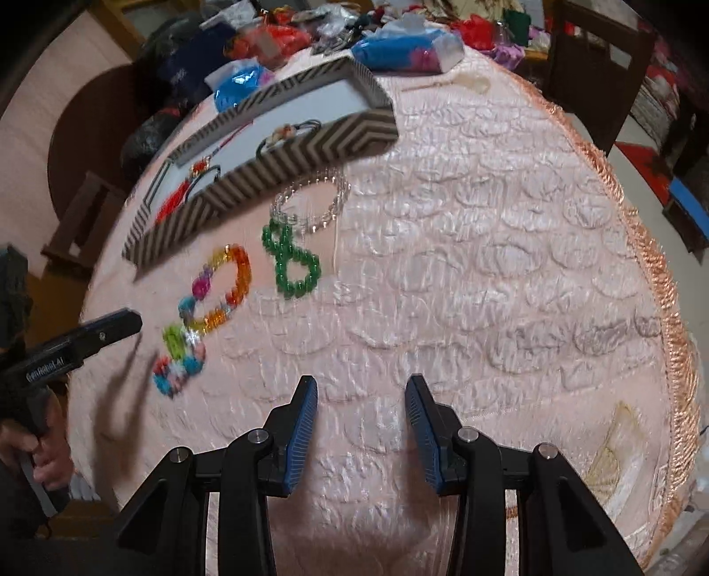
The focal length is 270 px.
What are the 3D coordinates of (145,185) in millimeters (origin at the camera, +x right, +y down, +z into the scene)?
(-472, -289, 420)

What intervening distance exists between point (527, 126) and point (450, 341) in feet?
0.682

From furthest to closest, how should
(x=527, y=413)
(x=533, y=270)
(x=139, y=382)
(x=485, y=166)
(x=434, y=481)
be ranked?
(x=139, y=382)
(x=485, y=166)
(x=533, y=270)
(x=527, y=413)
(x=434, y=481)

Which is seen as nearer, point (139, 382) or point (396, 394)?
point (396, 394)

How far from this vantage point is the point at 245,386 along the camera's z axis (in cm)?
15.4

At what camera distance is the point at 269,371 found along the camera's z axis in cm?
15.2

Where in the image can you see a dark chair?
(594, 66)

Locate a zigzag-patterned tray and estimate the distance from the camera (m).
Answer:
(309, 142), 0.182 m

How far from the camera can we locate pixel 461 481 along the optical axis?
6.2 cm

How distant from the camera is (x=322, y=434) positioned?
12.9 cm

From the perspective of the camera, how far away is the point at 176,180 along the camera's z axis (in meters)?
0.327

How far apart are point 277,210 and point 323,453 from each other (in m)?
0.179

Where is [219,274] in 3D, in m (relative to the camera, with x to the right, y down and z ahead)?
(-0.110, -0.032, 0.198)

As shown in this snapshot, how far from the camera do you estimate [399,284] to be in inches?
5.74

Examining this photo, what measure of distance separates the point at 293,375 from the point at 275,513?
0.275 ft

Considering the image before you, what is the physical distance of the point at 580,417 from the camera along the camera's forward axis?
91 millimetres

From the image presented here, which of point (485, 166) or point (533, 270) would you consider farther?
point (485, 166)

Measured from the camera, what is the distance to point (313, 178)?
0.669 feet

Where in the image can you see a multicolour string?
(181,363)

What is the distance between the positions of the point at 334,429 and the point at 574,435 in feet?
0.397
